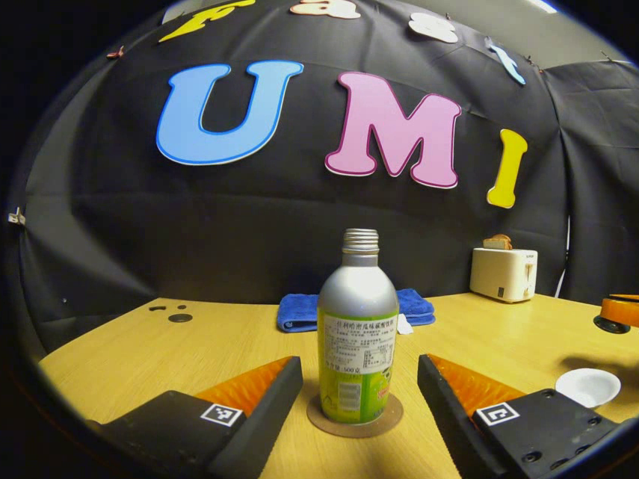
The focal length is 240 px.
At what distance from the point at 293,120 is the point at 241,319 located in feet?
1.59

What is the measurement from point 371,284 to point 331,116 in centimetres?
45.8

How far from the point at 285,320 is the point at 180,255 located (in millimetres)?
296

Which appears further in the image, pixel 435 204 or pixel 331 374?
pixel 435 204

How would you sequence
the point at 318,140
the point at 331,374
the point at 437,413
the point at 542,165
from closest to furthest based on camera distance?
the point at 437,413 < the point at 331,374 < the point at 318,140 < the point at 542,165

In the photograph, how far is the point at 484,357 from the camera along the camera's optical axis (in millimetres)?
250

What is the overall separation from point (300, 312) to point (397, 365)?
228 mm

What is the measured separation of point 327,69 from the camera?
435mm

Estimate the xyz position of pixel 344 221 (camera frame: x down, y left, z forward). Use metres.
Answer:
(-0.045, -0.054, 0.528)

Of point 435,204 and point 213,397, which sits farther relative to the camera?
point 435,204

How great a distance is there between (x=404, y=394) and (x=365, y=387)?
0.10 meters

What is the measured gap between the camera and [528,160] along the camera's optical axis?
565 mm

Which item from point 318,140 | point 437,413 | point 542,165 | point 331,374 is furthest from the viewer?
point 542,165

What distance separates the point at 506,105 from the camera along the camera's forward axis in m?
0.51

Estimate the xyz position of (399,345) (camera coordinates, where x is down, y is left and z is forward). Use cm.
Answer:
(19.9, -12.6, 34.1)

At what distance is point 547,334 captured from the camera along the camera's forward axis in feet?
0.84

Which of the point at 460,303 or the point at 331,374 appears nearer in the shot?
the point at 331,374

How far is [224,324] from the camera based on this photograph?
427 millimetres

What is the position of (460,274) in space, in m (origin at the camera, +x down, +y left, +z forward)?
(0.122, -0.430, 0.637)

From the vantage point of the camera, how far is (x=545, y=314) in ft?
1.17

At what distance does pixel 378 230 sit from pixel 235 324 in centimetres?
39.6

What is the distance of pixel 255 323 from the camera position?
448mm

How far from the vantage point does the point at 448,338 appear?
1.119 feet
